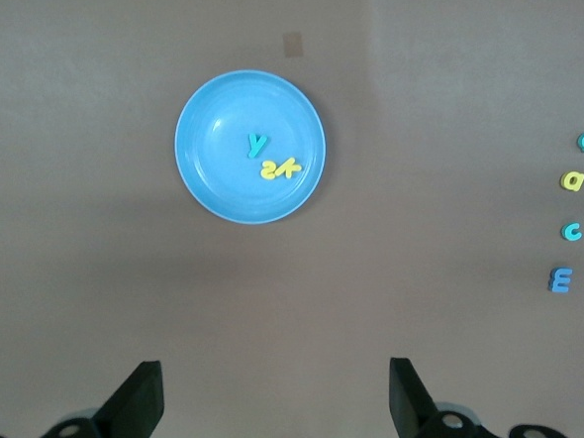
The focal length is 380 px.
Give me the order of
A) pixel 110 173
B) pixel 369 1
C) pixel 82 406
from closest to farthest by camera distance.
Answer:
pixel 369 1
pixel 110 173
pixel 82 406

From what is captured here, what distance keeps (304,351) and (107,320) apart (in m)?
0.307

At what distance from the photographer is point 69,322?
1.964ft

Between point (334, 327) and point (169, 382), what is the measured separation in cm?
27.9

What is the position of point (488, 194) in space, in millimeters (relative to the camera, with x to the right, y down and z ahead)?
(272, -34, 523)

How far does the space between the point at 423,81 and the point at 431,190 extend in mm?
145

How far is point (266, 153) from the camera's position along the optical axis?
52.2cm

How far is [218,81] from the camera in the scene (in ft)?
1.604

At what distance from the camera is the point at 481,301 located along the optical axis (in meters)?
0.557

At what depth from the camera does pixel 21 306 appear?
0.596 metres

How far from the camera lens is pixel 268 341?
589mm

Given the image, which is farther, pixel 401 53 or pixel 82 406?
pixel 82 406

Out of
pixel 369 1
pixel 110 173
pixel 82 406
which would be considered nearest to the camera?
pixel 369 1

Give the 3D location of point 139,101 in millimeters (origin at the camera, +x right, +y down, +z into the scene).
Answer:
(-206, -158, 520)

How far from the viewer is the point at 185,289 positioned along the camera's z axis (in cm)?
57.7

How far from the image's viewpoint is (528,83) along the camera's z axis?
0.489 meters

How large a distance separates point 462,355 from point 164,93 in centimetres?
57.6

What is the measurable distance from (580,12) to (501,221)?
276mm

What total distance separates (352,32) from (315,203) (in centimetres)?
22.7

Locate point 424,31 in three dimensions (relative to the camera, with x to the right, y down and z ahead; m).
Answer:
(0.168, -0.239, 0.482)

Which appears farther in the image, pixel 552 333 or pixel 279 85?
pixel 552 333

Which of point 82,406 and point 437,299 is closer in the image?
point 437,299

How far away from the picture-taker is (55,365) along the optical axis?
2.025 ft
